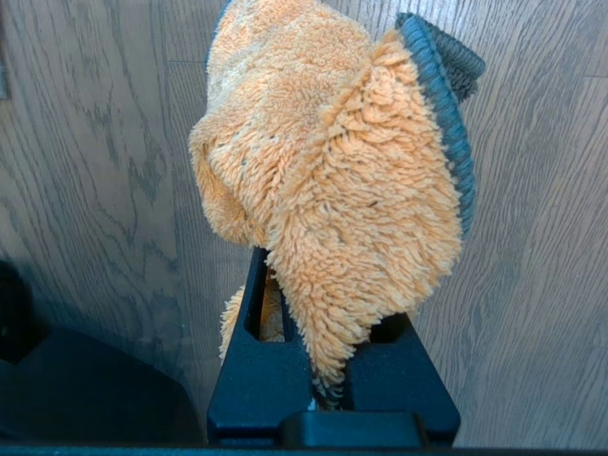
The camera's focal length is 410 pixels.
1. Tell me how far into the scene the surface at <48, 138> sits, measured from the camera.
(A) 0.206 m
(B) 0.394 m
B
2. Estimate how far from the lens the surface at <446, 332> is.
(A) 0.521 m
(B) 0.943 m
A
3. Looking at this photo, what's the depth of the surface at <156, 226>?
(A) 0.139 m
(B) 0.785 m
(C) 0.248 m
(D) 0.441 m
D
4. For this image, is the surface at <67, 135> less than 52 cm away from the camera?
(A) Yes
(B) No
A
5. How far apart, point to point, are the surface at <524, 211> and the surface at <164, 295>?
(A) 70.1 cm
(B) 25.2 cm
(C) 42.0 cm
C
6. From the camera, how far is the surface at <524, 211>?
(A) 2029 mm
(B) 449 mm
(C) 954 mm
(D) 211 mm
B
